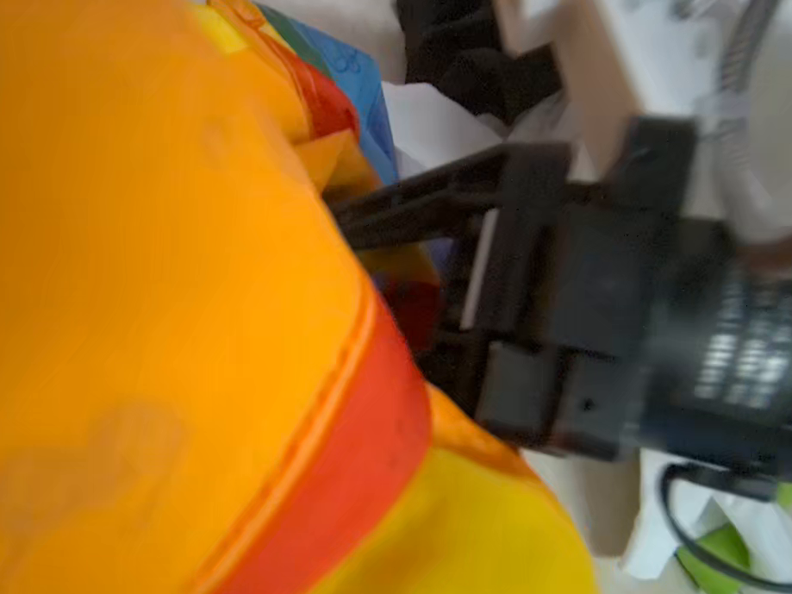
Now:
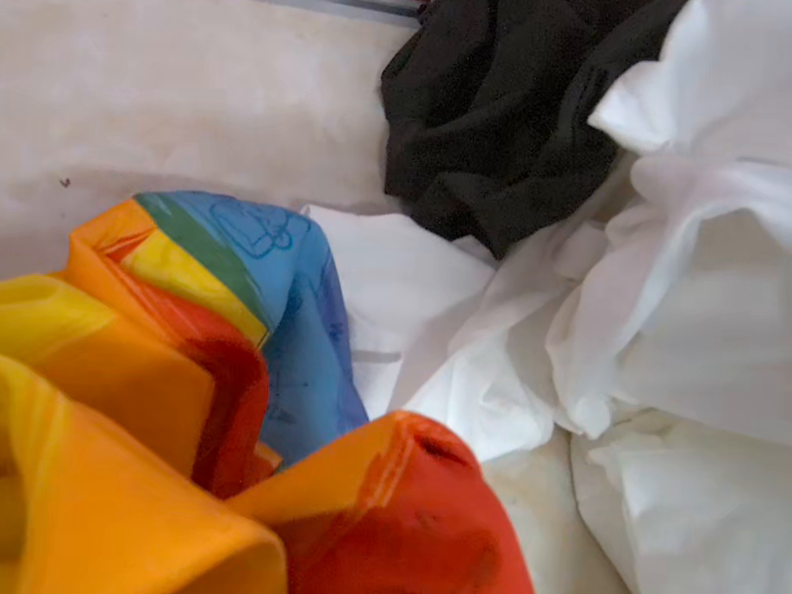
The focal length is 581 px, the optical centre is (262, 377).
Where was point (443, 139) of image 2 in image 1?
[456, 31]
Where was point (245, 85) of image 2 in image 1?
out of view
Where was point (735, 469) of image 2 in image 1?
hidden
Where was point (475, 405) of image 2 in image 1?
hidden
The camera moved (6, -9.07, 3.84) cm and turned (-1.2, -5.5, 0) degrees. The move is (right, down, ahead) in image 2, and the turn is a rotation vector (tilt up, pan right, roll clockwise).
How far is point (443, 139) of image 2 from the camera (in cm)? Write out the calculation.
Match in image 1: (456, 31)
Lens distortion: small, but non-square pixels can throw off triangulation
Estimated depth ≈ 30.0 cm
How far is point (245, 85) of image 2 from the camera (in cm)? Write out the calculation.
Match in image 1: out of view, so can't triangulate
Estimated depth ≈ 32.3 cm
